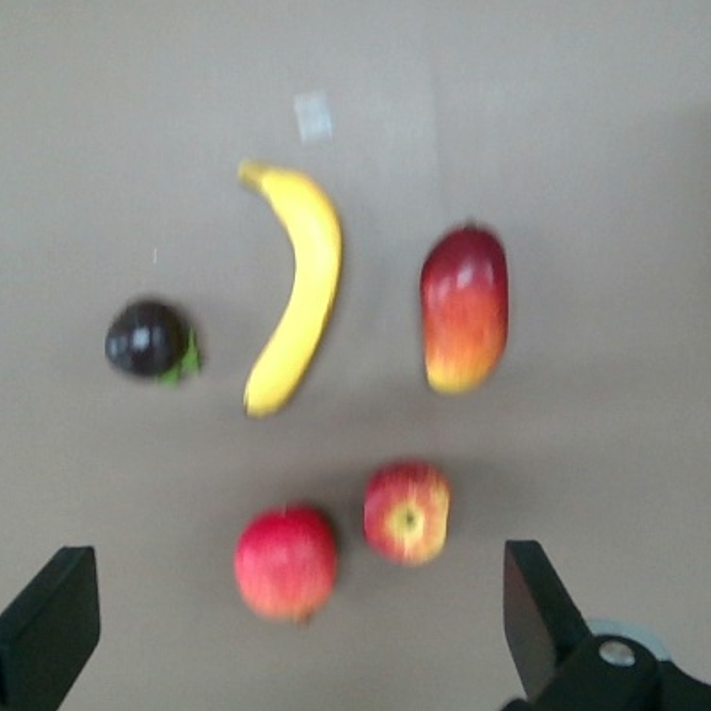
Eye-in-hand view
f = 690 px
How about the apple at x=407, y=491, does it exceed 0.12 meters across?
No.
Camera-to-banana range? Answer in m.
0.503 meters.
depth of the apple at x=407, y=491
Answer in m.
0.480 meters.
